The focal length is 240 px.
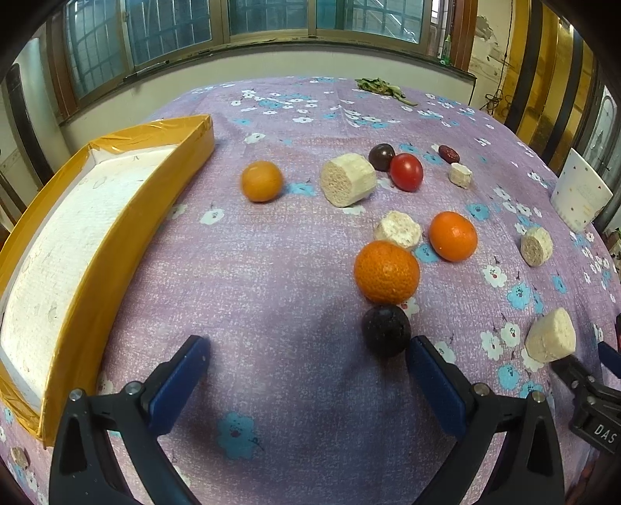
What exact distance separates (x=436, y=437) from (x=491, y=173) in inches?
12.14

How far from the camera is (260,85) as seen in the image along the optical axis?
40.5cm

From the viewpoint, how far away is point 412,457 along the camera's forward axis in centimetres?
7.7

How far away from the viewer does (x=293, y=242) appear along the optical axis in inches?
5.89

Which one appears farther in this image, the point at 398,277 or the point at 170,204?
the point at 170,204

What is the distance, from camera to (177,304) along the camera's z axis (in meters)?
0.124

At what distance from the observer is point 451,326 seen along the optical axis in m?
0.116

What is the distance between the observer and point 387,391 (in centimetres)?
9.8

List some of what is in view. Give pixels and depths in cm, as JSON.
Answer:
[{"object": "table", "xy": [272, 272], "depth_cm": 13.7}, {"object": "smoother orange mandarin", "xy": [452, 235], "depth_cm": 12.7}, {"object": "red tomato", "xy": [405, 171], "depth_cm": 16.9}, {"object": "large dimpled orange mandarin", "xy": [387, 272], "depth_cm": 10.5}, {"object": "dark round plum", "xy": [385, 330], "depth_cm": 9.9}, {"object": "small orange kumquat-like fruit", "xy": [261, 181], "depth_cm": 15.8}]

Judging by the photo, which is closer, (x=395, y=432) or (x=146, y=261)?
(x=395, y=432)

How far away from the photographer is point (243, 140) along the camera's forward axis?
23.8cm

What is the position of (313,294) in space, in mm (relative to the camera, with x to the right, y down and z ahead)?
(4, 15, 129)

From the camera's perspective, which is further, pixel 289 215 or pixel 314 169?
pixel 314 169

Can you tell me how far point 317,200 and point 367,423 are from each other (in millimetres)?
148

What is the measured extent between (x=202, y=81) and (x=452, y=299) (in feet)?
4.592

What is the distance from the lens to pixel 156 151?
0.232m

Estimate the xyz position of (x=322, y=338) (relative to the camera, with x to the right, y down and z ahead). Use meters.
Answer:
(0.008, 0.035, 0.114)

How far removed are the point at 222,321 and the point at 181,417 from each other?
57 millimetres
